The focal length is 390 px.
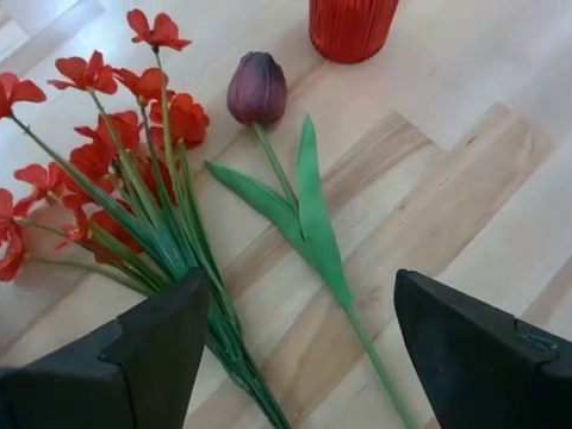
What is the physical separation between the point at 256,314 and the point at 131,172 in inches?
4.06

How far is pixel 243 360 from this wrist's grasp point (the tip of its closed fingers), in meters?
0.107

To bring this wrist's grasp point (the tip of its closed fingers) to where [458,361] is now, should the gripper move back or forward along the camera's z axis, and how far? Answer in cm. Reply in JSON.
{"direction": "back", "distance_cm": 3.2}

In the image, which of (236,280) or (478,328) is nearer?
(478,328)

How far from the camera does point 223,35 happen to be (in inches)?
10.30

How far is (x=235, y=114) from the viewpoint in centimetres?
22.8

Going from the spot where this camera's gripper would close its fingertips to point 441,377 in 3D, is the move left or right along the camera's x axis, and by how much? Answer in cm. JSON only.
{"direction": "right", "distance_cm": 2.9}

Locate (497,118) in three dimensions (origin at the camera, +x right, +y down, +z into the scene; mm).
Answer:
(129, -59, 241)

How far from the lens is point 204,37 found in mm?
261

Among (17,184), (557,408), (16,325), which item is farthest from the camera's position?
(17,184)

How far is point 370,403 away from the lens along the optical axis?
20.1 cm

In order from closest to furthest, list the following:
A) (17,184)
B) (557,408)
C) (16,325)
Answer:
(557,408) < (16,325) < (17,184)

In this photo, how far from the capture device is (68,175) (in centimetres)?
20.5

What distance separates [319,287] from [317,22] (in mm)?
160

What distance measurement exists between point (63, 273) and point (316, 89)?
7.56 inches

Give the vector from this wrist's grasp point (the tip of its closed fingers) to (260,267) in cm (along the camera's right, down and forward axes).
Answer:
(-2.0, 1.0, 11.1)

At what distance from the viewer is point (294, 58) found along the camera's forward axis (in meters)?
0.256

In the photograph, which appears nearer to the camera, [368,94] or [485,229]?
[485,229]

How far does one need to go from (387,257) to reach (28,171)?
8.42 inches

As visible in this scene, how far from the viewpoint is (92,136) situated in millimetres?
199

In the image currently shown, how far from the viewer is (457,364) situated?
0.078m

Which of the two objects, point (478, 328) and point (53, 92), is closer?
point (478, 328)

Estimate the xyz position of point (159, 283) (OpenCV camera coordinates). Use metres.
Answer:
(-0.069, 0.037, 0.206)

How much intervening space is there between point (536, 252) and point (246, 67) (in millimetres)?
195

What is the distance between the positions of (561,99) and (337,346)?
20.3cm

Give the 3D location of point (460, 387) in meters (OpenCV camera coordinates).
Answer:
(0.035, 0.034, 0.077)

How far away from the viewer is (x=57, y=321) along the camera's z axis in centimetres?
21.5
